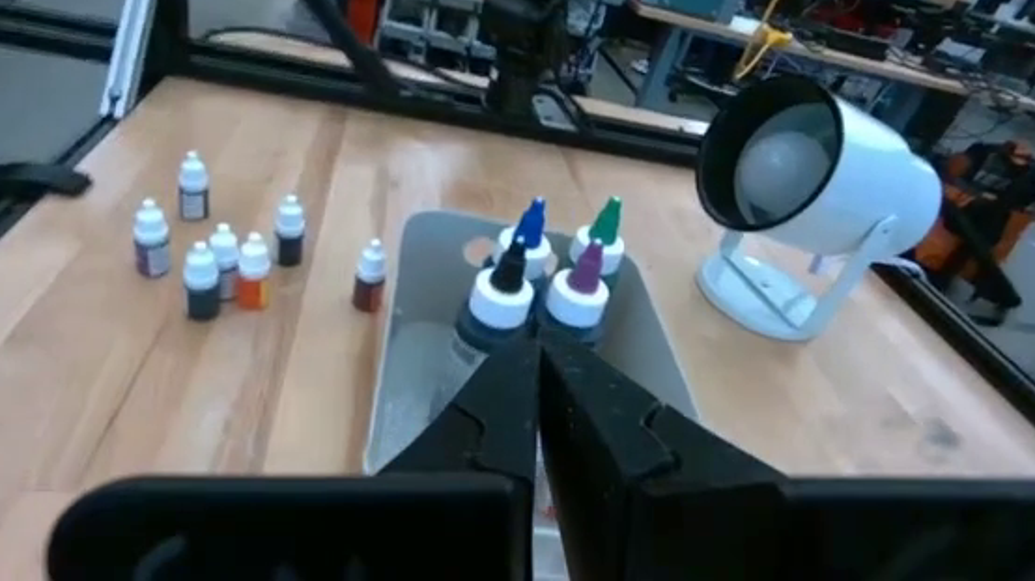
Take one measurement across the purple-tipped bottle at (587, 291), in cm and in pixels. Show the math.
True span ≈ 2.7 cm
Edge pixels: (553, 279), (608, 298)
Span in pixels = √((608 − 553)² + (298 − 279)²) = 58 px
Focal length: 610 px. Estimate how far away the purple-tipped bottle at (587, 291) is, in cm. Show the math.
Depth = focal length × true span ÷ span in pixels = 610 × 2.7 ÷ 58 = 28.4 cm
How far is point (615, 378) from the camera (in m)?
0.083
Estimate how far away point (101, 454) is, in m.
0.269
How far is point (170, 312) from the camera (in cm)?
34.8
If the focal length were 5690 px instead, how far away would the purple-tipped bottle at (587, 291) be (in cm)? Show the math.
Depth = focal length × true span ÷ span in pixels = 5690 × 2.7 ÷ 58 = 264.9 cm
